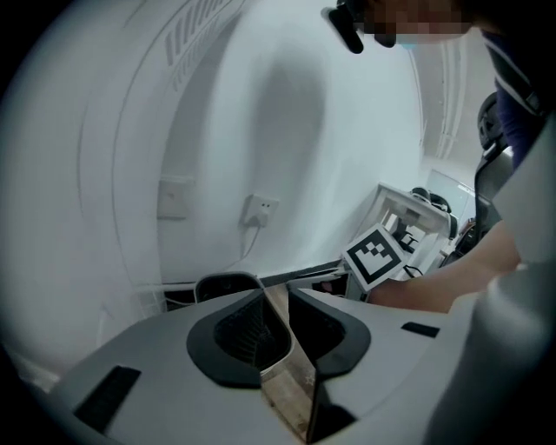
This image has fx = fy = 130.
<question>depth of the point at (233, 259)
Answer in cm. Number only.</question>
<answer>38.5</answer>
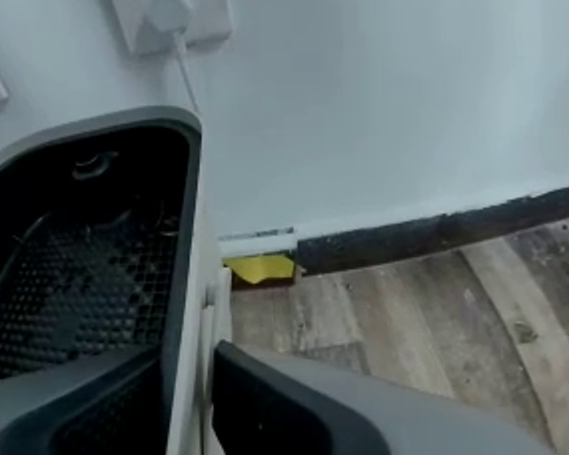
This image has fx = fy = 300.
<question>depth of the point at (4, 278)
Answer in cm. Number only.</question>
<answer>14.2</answer>
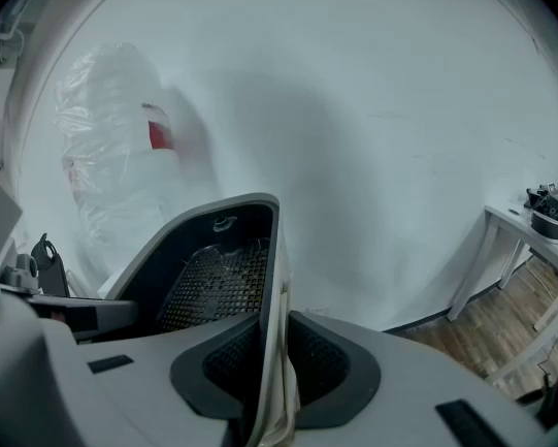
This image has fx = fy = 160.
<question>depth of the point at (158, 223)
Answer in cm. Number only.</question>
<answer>28.7</answer>
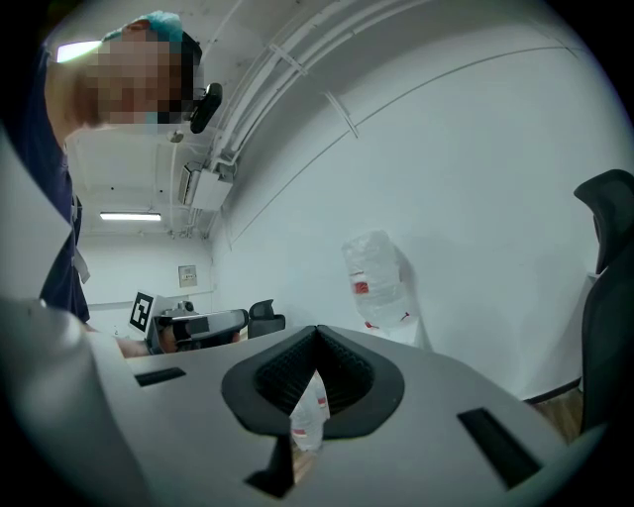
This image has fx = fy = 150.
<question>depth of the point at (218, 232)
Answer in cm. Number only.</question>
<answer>312.9</answer>
